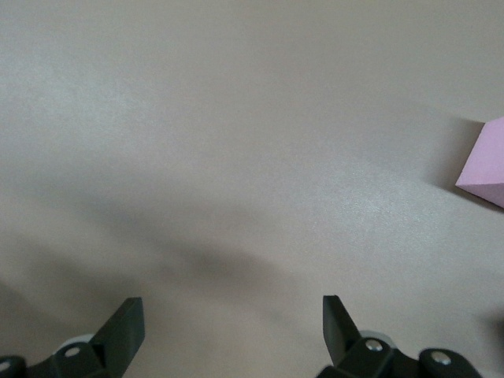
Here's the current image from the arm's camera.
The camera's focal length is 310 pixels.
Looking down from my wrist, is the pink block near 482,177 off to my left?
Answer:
No.
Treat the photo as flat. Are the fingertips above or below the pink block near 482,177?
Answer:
Below.
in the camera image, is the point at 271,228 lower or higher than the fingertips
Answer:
Higher.
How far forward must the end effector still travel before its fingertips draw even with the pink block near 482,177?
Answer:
7.8cm.
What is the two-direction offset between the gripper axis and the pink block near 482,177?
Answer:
Right: 19.0cm, up: 6.1cm.
